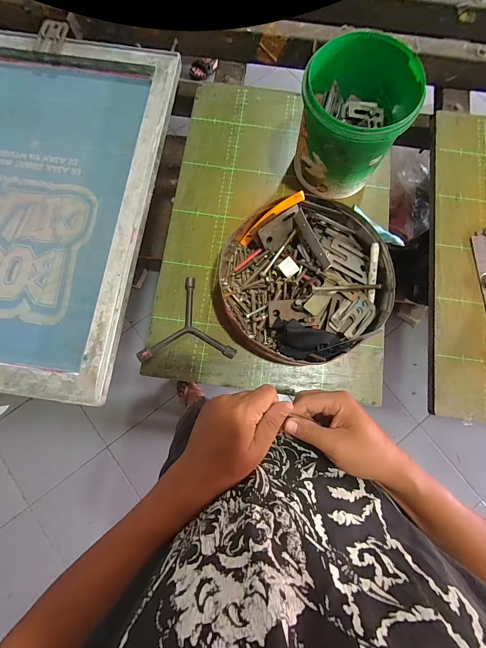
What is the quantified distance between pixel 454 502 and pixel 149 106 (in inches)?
29.19

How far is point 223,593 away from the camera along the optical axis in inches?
7.49

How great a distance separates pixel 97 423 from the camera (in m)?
1.281

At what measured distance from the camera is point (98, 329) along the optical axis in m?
0.456

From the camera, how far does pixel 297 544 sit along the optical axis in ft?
0.739

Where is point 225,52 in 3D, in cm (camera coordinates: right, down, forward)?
(-3.8, -57.1, 60.4)

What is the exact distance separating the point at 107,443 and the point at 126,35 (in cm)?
137.5

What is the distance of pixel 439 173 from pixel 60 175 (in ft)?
2.356

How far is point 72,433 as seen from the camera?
1.302 meters

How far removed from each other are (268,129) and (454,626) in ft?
2.264

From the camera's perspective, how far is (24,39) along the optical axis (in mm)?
554

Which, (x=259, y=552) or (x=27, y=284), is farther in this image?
(x=27, y=284)

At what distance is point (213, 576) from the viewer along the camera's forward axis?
202 mm

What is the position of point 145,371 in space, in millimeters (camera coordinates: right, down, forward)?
(-161, 79, 474)

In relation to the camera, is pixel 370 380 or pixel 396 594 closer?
pixel 396 594

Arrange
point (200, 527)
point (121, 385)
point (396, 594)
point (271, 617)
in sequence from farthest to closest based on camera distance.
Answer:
point (121, 385) > point (200, 527) > point (396, 594) > point (271, 617)

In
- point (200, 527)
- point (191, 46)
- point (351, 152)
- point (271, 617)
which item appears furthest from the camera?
point (191, 46)

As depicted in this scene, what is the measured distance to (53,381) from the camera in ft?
1.437

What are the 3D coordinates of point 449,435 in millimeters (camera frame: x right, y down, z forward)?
(989, 535, 1373)

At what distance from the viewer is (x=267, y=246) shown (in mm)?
478

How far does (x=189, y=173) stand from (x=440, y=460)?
1509 millimetres

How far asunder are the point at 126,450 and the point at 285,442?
1.204m

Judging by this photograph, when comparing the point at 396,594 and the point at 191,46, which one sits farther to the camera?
the point at 191,46
